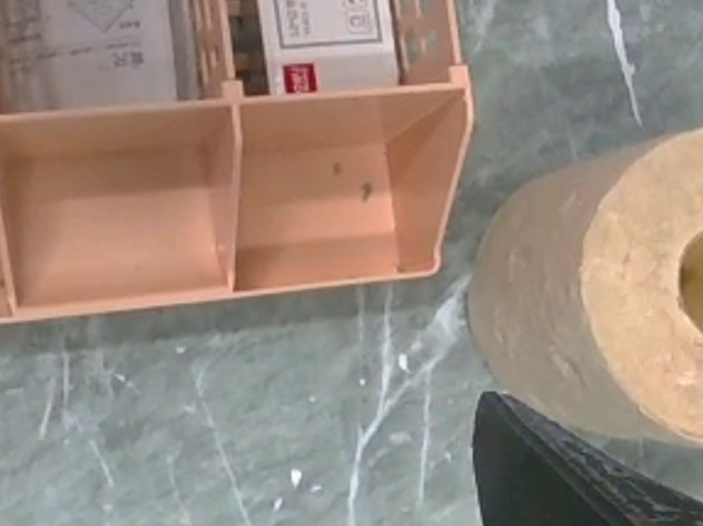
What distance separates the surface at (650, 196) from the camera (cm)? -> 33.4 centimeters
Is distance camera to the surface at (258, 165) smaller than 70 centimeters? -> yep
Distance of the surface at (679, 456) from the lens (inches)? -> 17.7 inches
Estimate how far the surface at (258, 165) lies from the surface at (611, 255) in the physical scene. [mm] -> 151 millimeters
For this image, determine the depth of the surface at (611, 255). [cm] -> 32.8 centimeters
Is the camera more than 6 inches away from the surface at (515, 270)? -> yep
